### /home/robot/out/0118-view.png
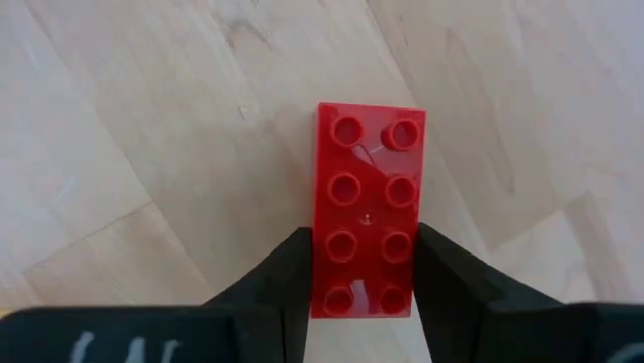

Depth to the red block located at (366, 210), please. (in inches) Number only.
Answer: 3.5
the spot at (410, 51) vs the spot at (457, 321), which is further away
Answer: spot at (410, 51)
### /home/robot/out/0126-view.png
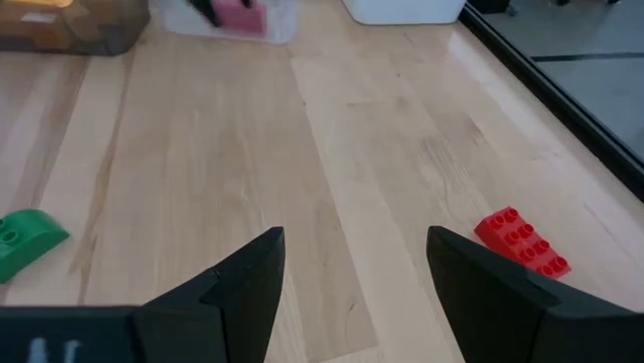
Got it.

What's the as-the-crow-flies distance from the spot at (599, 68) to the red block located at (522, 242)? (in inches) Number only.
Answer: 104.1
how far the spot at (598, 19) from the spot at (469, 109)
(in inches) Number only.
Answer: 130.3
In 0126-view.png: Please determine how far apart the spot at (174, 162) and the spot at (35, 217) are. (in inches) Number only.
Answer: 4.0
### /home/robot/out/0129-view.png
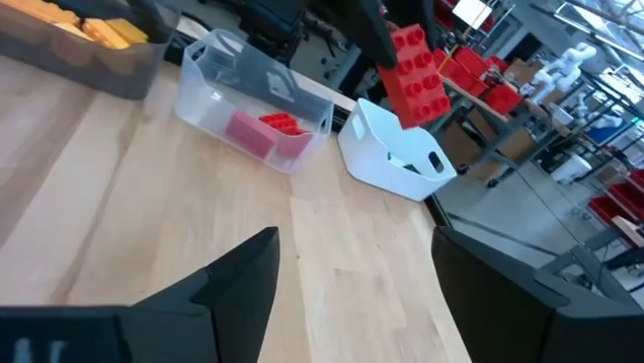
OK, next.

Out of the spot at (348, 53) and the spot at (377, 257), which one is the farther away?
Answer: spot at (348, 53)
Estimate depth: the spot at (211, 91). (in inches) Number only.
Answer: 14.6
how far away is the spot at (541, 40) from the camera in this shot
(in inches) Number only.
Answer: 177.1
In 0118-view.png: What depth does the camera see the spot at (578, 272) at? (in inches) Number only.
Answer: 4.3
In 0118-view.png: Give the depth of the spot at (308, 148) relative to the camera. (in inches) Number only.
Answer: 3.9
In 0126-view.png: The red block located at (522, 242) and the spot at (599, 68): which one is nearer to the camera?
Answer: red block located at (522, 242)
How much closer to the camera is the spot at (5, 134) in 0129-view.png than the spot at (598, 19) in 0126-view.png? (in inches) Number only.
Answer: 93.4
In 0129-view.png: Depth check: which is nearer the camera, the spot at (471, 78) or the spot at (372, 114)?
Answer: spot at (372, 114)
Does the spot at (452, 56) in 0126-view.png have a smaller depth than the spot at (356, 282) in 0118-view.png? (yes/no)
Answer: no
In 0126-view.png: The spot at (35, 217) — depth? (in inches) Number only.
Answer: 8.9
